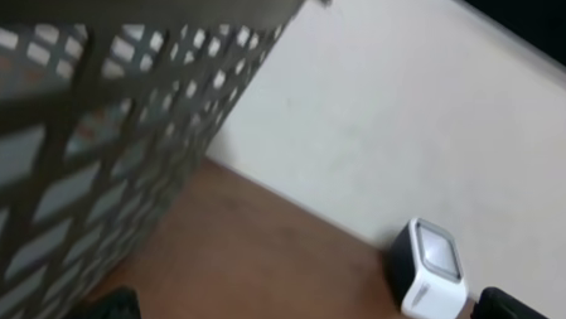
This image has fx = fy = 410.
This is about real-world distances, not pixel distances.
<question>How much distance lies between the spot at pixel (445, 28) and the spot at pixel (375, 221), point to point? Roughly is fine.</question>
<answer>12 inches</answer>
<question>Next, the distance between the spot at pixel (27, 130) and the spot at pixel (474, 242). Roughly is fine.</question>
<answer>~27 inches</answer>
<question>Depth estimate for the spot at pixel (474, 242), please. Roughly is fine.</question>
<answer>Maybe 26 inches.</answer>
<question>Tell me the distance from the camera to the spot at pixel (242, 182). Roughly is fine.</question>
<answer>25 inches, roughly.</answer>
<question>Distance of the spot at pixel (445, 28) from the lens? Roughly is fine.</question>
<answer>Close to 22 inches.</answer>
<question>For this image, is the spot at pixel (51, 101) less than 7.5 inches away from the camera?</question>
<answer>yes</answer>
